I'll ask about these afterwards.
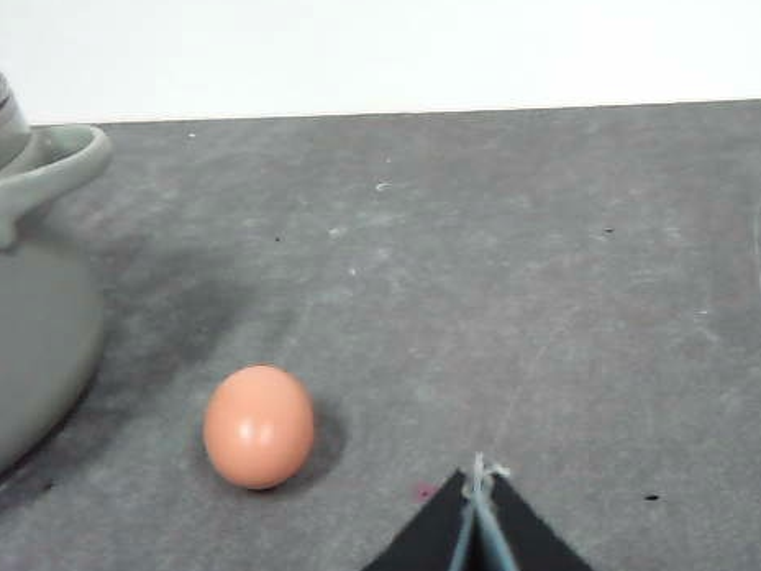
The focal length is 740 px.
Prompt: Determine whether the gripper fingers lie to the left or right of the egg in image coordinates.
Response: right

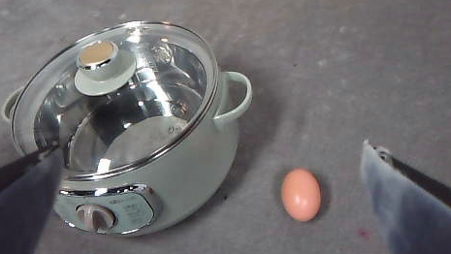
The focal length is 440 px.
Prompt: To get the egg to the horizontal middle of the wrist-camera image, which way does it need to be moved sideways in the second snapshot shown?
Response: left

